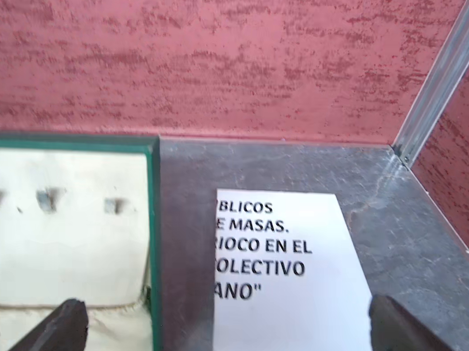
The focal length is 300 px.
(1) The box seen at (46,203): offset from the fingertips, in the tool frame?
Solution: left 0.116 m, then down 0.030 m, then forward 0.094 m
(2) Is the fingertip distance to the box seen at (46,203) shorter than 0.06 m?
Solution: no
